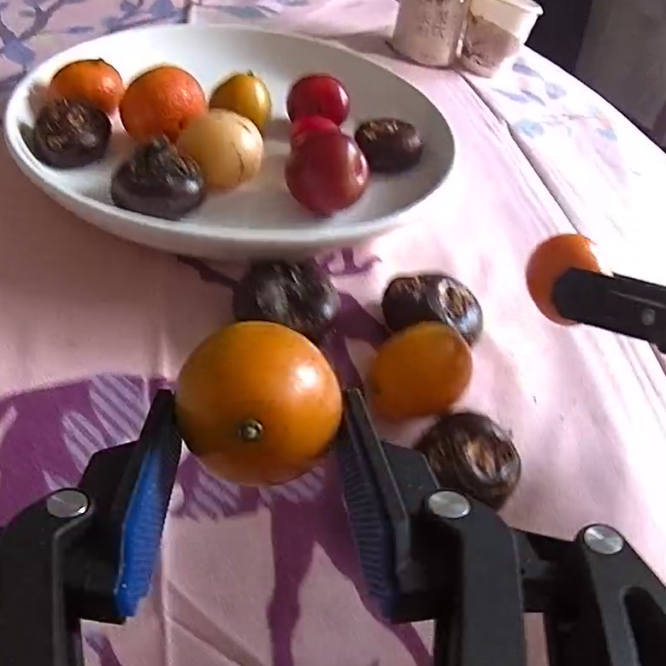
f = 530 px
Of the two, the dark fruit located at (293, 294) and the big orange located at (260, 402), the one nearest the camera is the big orange.
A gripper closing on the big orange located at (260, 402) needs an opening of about 3.5 centimetres.
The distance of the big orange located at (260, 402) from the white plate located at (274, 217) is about 16.3 centimetres.
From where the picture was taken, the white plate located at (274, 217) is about 25.5 centimetres away.
